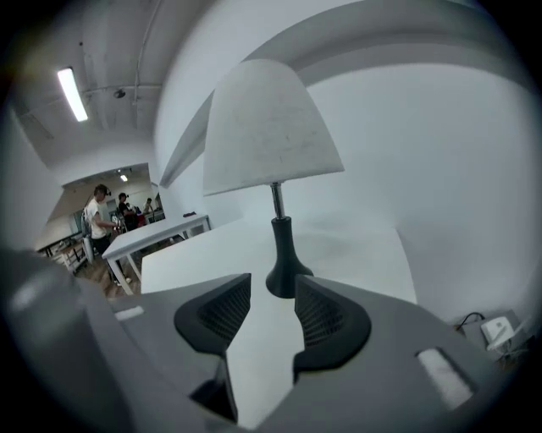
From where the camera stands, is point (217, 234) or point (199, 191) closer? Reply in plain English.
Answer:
Point (217, 234).
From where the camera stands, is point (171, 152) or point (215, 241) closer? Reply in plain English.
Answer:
Point (215, 241).
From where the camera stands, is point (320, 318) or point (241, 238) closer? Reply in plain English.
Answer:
Point (320, 318).
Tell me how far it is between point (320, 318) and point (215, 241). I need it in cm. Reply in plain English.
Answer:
Around 50.4 centimetres.
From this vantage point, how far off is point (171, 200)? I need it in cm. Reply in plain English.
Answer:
Around 219.2 centimetres.
